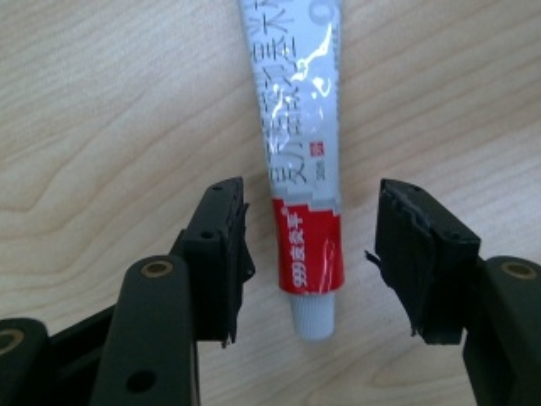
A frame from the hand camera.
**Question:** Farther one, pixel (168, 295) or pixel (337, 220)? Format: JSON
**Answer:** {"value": "pixel (337, 220)"}

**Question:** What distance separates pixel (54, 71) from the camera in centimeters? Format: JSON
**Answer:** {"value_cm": 11.3}

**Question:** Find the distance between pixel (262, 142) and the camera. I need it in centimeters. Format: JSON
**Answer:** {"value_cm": 11.6}

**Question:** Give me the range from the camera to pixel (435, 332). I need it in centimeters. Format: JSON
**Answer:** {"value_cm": 7.7}

